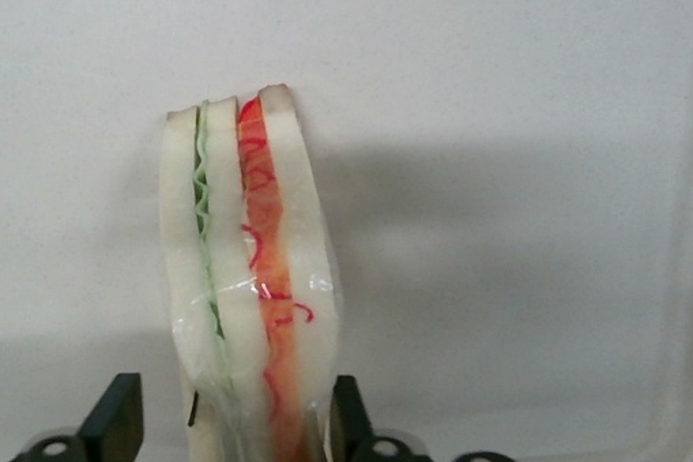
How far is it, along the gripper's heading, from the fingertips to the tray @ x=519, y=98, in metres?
0.047 m
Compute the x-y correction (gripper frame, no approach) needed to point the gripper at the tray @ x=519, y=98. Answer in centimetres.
10.2 cm right and 9.4 cm up
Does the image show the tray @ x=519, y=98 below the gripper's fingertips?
no
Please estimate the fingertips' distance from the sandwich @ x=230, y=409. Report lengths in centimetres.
2.7 cm
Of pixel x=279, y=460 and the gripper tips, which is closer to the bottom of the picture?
pixel x=279, y=460
